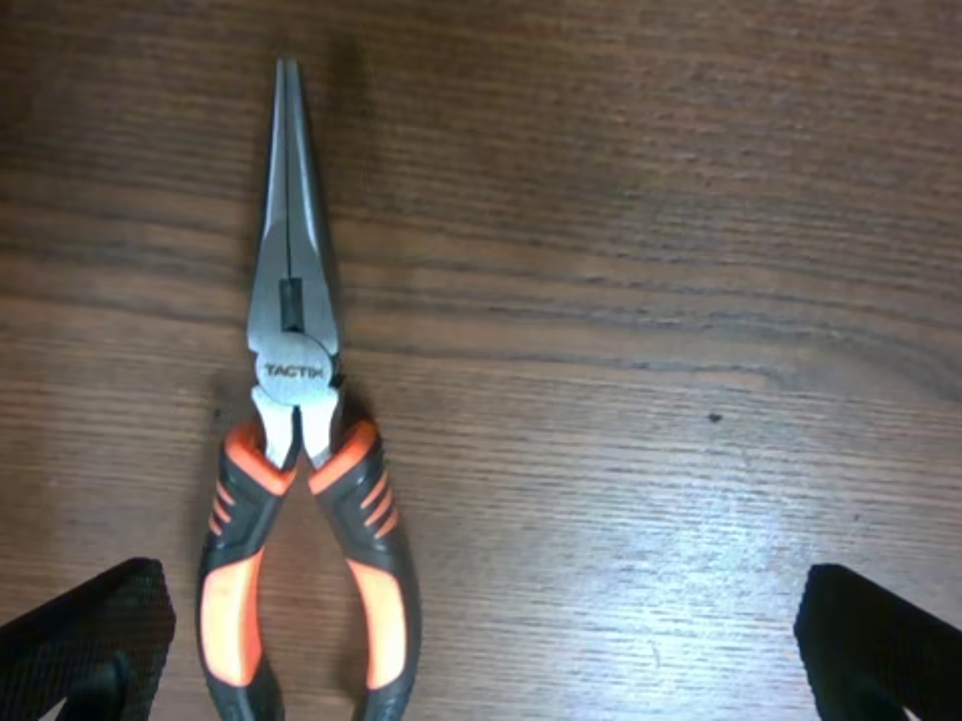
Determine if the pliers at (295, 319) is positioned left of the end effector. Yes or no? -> Yes
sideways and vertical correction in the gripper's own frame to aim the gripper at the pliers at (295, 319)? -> Left 39 millimetres / up 23 millimetres
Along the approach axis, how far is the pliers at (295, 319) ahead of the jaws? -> 53 millimetres
